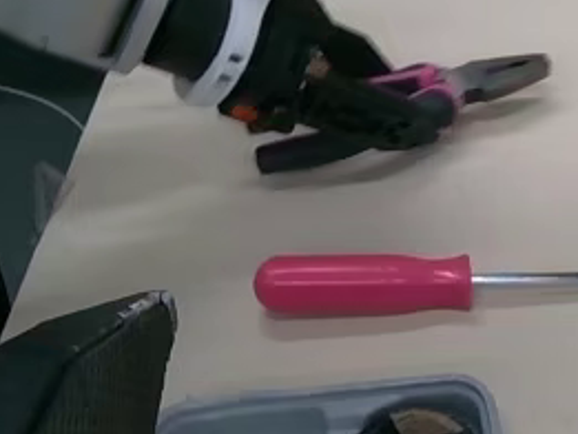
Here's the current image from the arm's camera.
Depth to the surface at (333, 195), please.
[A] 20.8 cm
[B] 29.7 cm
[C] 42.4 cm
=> [C]
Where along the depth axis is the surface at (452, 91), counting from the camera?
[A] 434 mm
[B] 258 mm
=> [A]
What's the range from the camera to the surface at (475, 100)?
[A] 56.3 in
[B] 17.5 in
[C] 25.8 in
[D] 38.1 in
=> [B]
